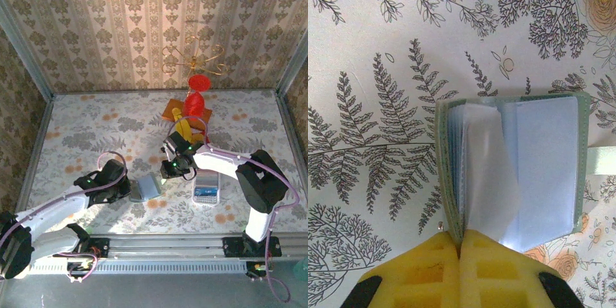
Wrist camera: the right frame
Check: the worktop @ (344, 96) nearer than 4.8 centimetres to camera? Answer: nope
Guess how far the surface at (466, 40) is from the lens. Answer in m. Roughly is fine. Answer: ~0.13 metres
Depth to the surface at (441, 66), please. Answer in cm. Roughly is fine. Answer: ~13 centimetres
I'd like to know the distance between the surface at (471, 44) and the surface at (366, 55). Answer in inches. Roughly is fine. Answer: ~2 inches
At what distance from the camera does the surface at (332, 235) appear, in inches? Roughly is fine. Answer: ~5 inches
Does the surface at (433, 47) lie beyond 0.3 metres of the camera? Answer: nope
